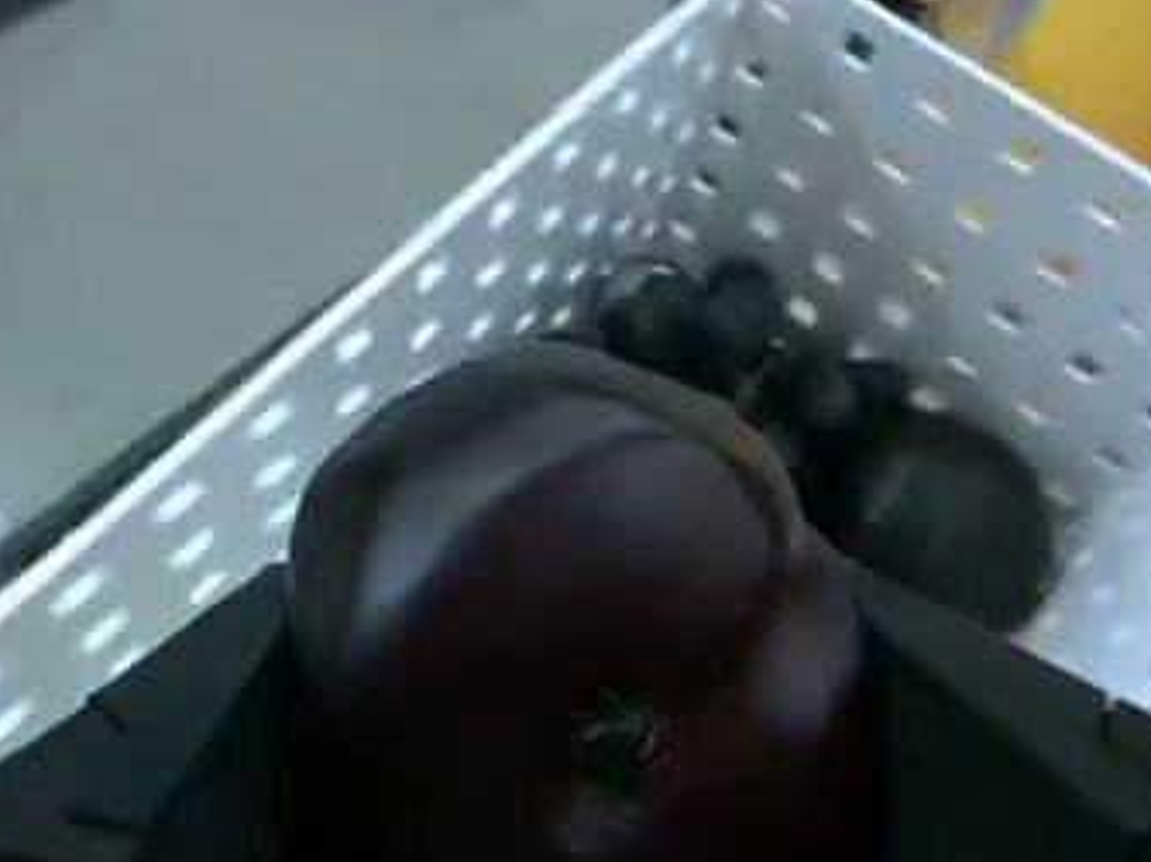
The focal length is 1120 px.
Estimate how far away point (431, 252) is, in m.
0.19
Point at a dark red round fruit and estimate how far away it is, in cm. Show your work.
Pixel: (585, 753)
Edges: (300, 679), (874, 679)
Size in the image = 874 - 300 = 574 px
Actual size ≈ 4.4 cm
Distance from the camera = focal length * actual size / size in the image = 1120 * 4.4 / 574 = 8.6 cm
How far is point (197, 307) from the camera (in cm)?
130.7
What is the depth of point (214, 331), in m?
1.29
